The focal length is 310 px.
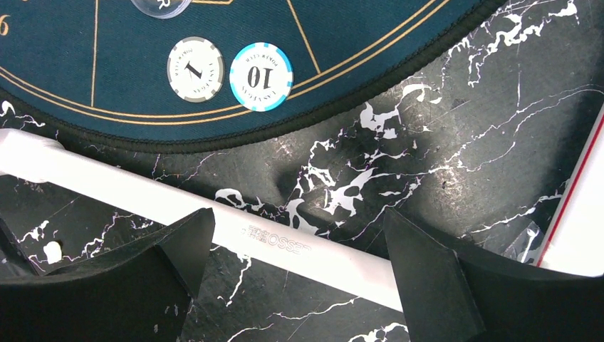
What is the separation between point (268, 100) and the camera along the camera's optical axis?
18.8cm

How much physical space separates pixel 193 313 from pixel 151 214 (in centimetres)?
9.1

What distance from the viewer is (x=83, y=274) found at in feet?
0.226

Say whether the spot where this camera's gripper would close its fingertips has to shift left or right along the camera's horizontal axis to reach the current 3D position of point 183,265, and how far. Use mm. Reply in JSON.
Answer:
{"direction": "left", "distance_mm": 41}

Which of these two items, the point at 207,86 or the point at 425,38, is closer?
the point at 425,38

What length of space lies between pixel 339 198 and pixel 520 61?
0.122 m

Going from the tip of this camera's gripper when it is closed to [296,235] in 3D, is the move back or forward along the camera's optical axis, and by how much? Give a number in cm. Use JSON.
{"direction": "forward", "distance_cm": 3.7}

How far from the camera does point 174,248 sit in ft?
0.333

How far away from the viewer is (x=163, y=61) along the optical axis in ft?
0.663

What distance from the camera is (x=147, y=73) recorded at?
20.6 centimetres

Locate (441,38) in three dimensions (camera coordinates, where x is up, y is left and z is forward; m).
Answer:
(0.072, -0.074, 0.163)

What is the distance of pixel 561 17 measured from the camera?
15.1 centimetres

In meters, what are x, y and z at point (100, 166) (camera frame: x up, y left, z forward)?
(0.005, 0.142, 0.215)

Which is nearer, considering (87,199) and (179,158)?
(179,158)

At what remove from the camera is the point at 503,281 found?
0.063m

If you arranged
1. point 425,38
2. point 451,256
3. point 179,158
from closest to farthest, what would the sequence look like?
1. point 451,256
2. point 425,38
3. point 179,158

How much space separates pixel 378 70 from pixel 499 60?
2.46 inches

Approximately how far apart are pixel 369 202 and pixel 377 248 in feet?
0.099

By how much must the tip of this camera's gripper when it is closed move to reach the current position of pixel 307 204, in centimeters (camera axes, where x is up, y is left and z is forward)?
(-0.1, -0.5, 5.2)

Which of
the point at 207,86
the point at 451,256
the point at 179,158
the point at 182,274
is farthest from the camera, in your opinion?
the point at 179,158

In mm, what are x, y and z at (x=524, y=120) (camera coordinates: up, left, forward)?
(29, -119, 163)

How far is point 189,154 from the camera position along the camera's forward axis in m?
0.215

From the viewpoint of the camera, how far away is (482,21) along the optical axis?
159mm

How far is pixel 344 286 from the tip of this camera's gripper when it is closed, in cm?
6.0

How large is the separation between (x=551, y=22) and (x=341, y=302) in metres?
0.198

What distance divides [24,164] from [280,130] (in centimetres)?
18.4

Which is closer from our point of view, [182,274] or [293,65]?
[182,274]
